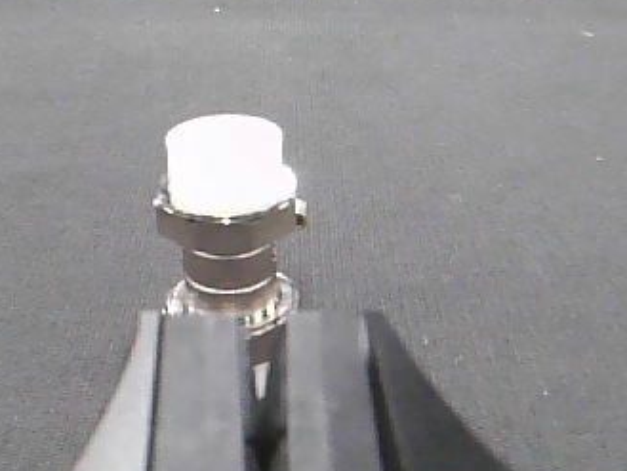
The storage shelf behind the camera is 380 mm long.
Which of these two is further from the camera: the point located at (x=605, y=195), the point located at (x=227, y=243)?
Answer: the point located at (x=605, y=195)
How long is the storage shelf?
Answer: The storage shelf is 380 mm long.
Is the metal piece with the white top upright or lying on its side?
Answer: It looks upright.
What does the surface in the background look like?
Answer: It is a plain dark grey surface with a few small light specks.
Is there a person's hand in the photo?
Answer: No, there isn't.
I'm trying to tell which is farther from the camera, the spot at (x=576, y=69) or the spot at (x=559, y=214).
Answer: the spot at (x=576, y=69)
